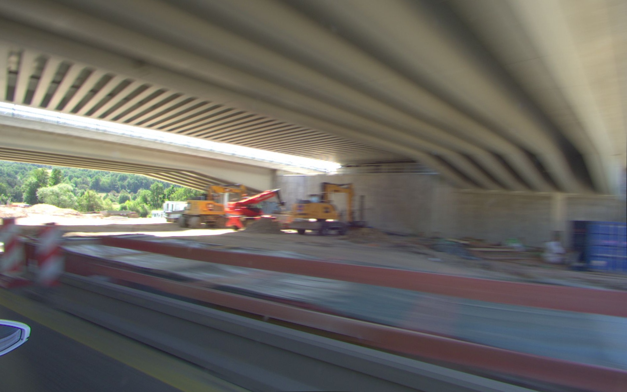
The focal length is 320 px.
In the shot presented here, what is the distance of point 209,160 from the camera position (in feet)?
109

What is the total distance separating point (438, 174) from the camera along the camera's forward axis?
23841 mm

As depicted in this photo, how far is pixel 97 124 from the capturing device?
2599cm

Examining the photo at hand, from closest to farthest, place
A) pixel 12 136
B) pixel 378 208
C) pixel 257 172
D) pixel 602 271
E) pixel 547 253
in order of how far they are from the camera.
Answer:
1. pixel 602 271
2. pixel 547 253
3. pixel 12 136
4. pixel 378 208
5. pixel 257 172

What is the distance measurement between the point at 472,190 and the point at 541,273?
11773 mm

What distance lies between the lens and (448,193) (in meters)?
27.9

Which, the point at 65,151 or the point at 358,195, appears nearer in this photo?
the point at 65,151

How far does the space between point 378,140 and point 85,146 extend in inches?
924

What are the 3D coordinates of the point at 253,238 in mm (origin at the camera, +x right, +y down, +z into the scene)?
(-3882, 2276, 20534)

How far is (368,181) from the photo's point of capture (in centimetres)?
3182

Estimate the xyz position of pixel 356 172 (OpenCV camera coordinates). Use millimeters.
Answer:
(4754, -3116, 35698)

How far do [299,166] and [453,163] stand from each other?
2345cm

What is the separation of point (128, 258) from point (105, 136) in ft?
73.0

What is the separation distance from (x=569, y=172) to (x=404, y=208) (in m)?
12.3

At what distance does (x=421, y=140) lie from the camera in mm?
17107

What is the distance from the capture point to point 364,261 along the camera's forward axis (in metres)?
12.4

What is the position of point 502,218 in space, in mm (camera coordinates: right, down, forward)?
(15102, 1239, 25675)

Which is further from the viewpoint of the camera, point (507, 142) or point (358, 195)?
point (358, 195)

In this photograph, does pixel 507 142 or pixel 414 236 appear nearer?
pixel 507 142

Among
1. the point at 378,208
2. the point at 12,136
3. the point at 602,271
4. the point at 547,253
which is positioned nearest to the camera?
the point at 602,271

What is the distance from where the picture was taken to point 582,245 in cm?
1778

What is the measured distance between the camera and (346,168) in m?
33.3

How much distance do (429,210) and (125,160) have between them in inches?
1059
